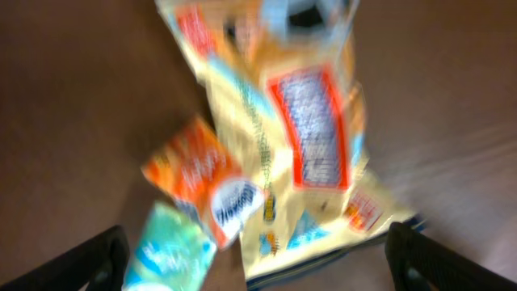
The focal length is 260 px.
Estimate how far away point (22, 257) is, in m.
0.194
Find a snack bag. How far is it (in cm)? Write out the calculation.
Location: (192, 169)
Endpoints: (168, 143), (245, 220)
Size in the image = sqrt((245 - 168)^2 + (220 - 143)^2) = 109 px
Physical size ≈ 7.3 cm
Depth = focal length * physical size / size in the image = 260 * 7.3 / 109 = 17.4 cm
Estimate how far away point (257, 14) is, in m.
0.152
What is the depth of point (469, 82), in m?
0.232
